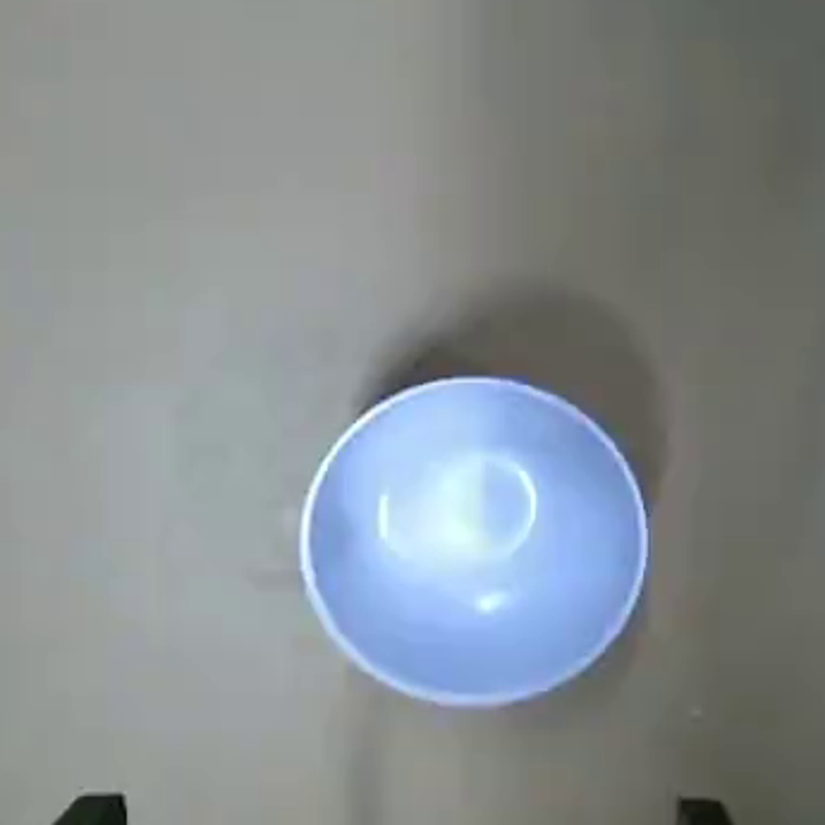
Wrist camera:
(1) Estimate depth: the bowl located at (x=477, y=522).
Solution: 40.6cm.
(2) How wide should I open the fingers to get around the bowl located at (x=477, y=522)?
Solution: 13.4cm
